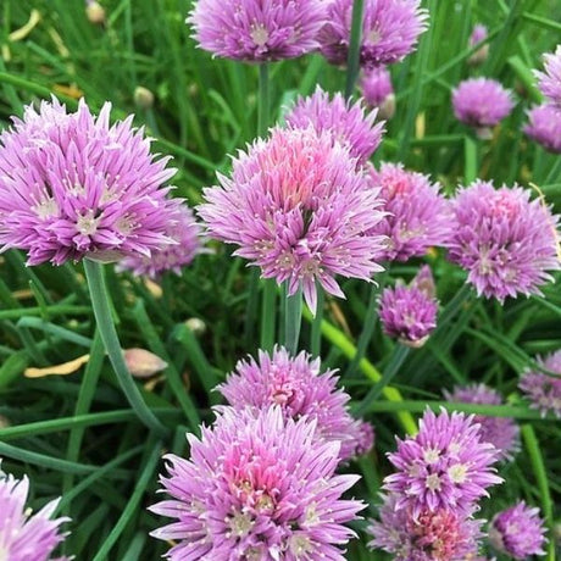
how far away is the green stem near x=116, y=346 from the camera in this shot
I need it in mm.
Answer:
around 253 mm
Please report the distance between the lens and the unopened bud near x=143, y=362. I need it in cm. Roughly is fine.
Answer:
around 30 cm
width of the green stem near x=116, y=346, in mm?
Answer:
around 3 mm
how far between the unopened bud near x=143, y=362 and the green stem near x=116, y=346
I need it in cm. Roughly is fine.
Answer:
around 5 cm
